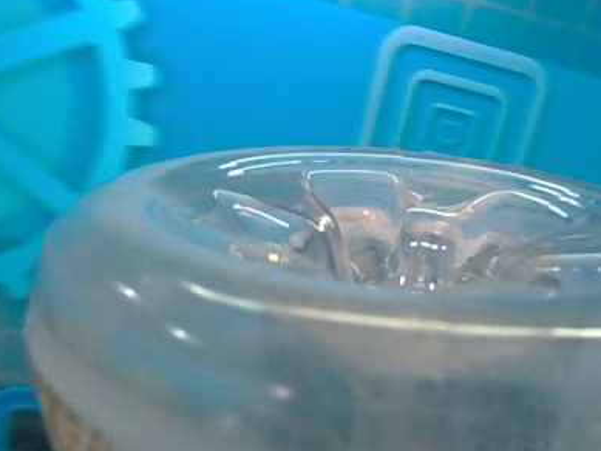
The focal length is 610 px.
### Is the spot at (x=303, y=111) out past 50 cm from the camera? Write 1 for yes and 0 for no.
0

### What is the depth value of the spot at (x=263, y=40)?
38.8 cm

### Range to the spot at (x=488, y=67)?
38.6 cm

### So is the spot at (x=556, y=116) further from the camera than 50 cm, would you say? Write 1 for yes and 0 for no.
0

